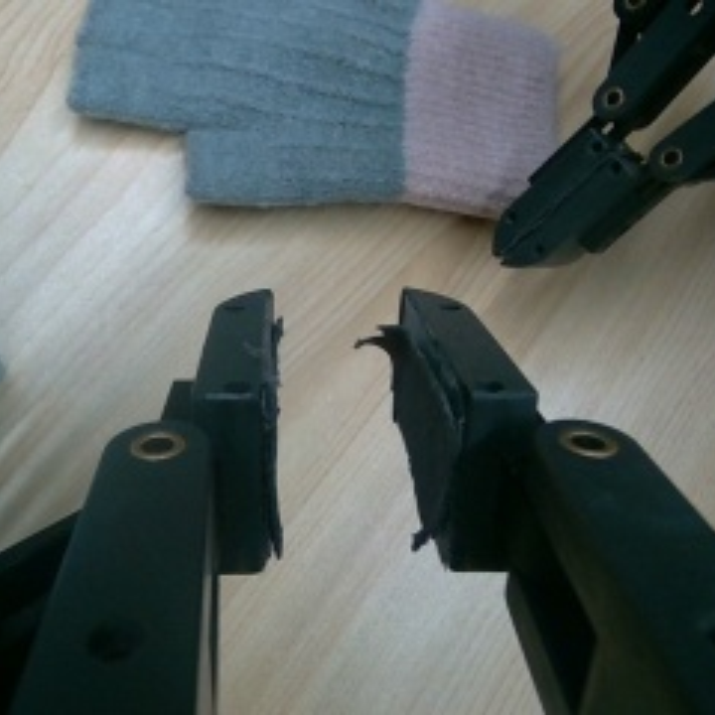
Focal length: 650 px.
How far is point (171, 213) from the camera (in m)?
0.195
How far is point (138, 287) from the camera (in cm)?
18.6
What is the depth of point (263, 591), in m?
0.166
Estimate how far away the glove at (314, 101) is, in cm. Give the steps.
Actual size ~ 15.5 cm
Edge pixels: (70, 90), (552, 112)
Apparent size = sqrt((552 - 70)**2 + (112 - 90)**2) = 483 px
Distance = focal length * actual size / apparent size = 650 * 15.5 / 483 = 20.9 cm
